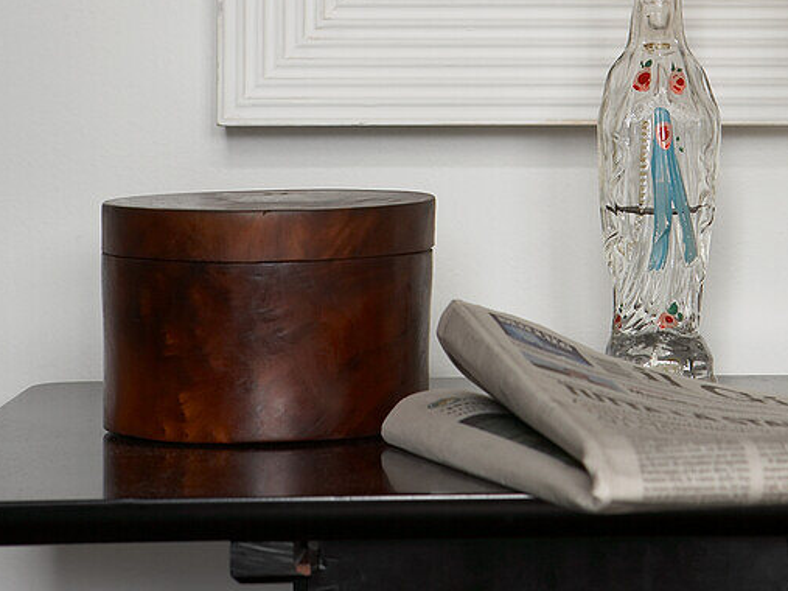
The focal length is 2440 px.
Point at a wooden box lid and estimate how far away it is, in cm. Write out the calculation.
Location: (269, 226)
Opposite edges: (101, 229), (432, 223)
Size in pixels = sqrt((432 - 101)^2 + (229 - 223)^2) = 331 px
Real size: about 19.7 cm
Distance from the camera = focal length * real size / size in pixels = 2440 * 19.7 / 331 = 145.2 cm
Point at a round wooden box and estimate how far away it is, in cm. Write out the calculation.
Location: (263, 314)
Opposite edges: (104, 335), (429, 294)
Size in pixels = sqrt((429 - 104)^2 + (335 - 294)^2) = 328 px
Real size: about 19.4 cm
Distance from the camera = focal length * real size / size in pixels = 2440 * 19.4 / 328 = 144.3 cm
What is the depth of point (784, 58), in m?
1.714
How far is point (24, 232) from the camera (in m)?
1.719
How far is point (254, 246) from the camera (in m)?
1.436
